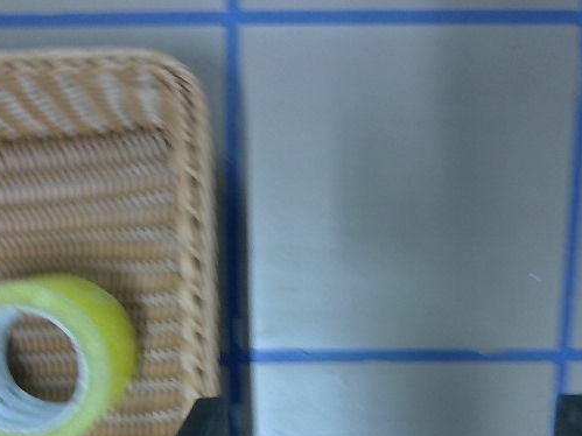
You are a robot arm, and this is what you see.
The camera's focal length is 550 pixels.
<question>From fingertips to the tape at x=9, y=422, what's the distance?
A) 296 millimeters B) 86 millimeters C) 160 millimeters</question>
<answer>A</answer>
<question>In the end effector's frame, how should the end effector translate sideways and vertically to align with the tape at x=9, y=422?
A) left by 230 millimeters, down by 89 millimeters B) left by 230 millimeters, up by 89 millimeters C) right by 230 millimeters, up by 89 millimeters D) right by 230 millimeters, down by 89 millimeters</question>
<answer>A</answer>
